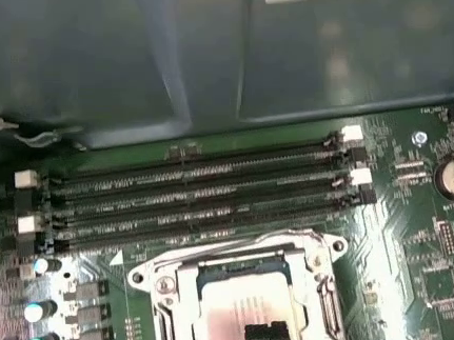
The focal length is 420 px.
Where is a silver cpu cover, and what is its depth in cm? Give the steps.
Pixel: (210, 291)
Endpoints: (156, 335), (337, 303)
Size in pixels = √((337 − 156)² + (335 − 303)²) = 184 px
True size ≈ 8.1 cm
Depth = focal length × true size ÷ size in pixels = 420 × 8.1 ÷ 184 = 18.5 cm
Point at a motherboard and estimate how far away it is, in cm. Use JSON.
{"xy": [76, 277], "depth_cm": 18.9}
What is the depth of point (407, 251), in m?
0.20
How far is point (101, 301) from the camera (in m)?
0.19
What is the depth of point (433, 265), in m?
0.20
